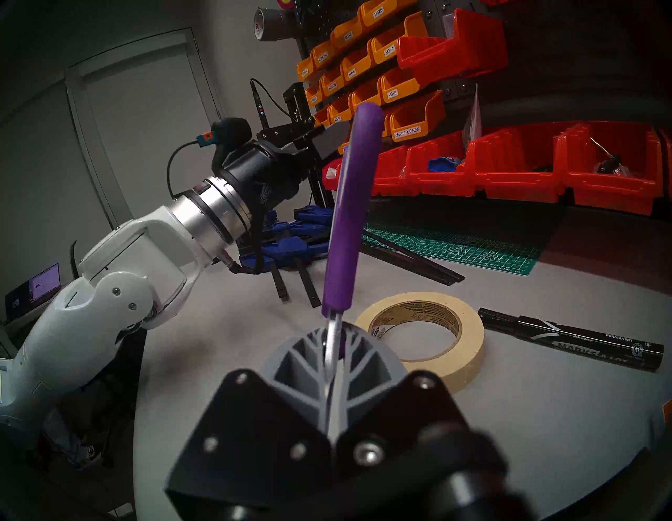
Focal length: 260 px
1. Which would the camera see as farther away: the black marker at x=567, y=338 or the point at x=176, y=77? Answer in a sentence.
In this photo, of the black marker at x=567, y=338 and the point at x=176, y=77, the more distant one is the point at x=176, y=77.
